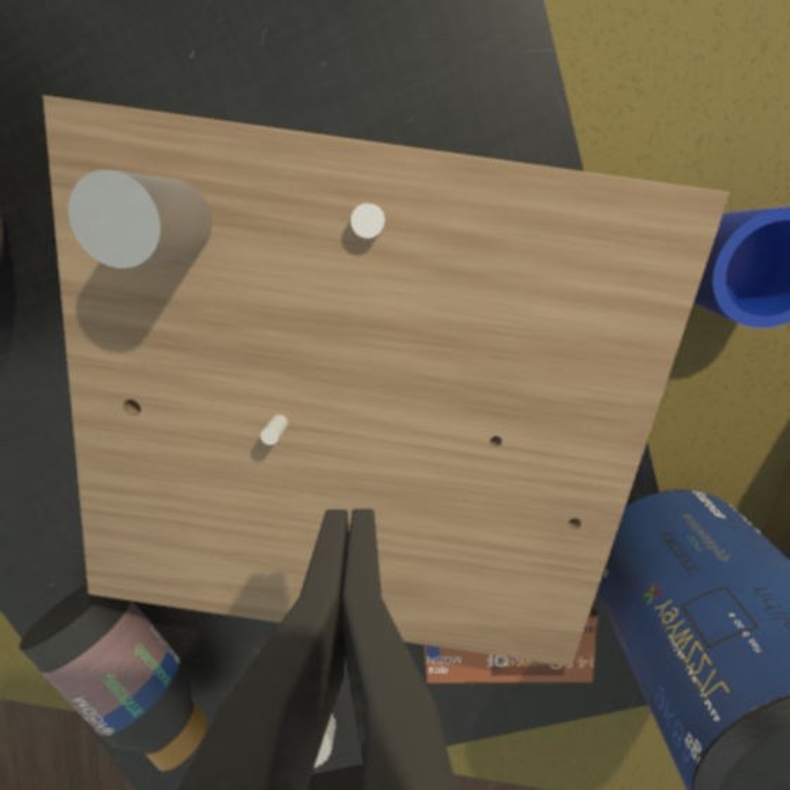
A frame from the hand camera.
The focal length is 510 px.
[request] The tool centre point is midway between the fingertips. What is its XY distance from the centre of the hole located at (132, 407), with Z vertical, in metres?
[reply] 0.085
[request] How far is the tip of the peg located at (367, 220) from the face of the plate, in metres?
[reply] 0.006
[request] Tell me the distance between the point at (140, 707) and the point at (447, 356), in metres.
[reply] 0.231
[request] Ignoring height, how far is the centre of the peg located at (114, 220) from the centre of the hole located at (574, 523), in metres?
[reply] 0.166
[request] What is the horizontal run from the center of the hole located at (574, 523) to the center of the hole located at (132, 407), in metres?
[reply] 0.160
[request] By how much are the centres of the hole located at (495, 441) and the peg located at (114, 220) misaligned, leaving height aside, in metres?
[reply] 0.123
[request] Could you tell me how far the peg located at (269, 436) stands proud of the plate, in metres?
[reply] 0.012
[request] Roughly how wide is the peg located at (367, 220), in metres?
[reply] 0.009
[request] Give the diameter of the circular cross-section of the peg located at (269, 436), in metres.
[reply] 0.006
